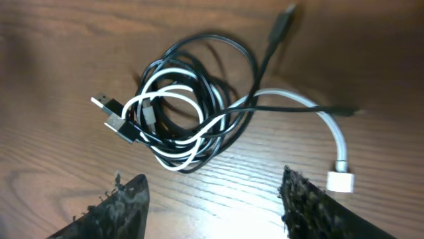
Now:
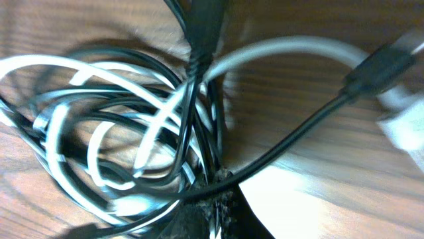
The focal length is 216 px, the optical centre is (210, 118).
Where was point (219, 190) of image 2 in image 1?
on the gripper
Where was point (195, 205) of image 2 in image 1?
on the gripper
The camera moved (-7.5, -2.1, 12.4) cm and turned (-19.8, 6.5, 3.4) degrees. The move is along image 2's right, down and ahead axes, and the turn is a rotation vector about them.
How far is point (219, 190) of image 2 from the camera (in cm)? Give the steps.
Same point in image 1: it moves with the camera, so can't triangulate
Depth by eye ≈ 7.6 cm
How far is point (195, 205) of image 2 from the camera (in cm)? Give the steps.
Same point in image 1: it moves with the camera, so can't triangulate
Depth by eye ≈ 6.7 cm
